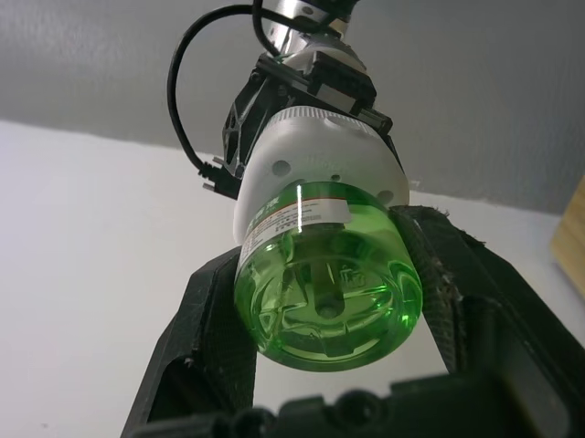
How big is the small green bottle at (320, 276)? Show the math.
Actual size: about 5.1 cm
Opposite edges: (281, 193), (362, 365)
Apparent size = sqrt((362 - 281)^2 + (365 - 193)^2) = 190 px
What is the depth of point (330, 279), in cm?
7.9
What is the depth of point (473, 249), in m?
0.074
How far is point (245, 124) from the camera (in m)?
0.168
